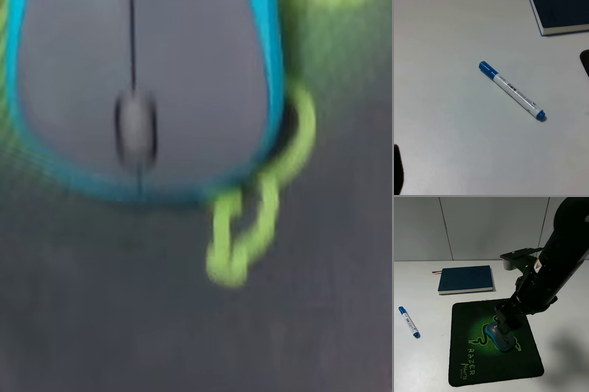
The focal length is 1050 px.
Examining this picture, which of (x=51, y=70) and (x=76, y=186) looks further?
(x=76, y=186)

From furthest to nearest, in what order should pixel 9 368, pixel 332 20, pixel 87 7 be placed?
pixel 9 368 → pixel 332 20 → pixel 87 7

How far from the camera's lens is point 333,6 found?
0.237m

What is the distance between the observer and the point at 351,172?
0.248 meters

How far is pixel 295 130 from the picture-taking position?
246mm

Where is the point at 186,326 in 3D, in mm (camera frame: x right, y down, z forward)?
(-3, 32, 261)

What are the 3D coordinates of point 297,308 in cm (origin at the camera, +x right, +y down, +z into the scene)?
(2.4, 2.6, 25.8)

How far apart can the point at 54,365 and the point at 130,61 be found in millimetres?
89

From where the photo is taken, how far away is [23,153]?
0.820 ft

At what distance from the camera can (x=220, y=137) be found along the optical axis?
223 millimetres

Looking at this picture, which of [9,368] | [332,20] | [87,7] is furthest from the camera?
[9,368]

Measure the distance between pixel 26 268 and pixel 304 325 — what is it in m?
0.068

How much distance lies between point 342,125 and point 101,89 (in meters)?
0.060

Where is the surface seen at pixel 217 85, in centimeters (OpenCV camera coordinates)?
(0.5, -2.3, 21.7)

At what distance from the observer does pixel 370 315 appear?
10.18 inches

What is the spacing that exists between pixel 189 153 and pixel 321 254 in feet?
0.155

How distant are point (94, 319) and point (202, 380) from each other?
30 mm

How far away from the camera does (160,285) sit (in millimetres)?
258

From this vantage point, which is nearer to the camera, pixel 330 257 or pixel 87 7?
pixel 87 7

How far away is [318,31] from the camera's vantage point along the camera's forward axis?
239mm

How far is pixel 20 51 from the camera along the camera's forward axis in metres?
0.218

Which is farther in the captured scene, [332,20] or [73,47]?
[332,20]

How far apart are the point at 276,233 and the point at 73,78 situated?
6.6 centimetres
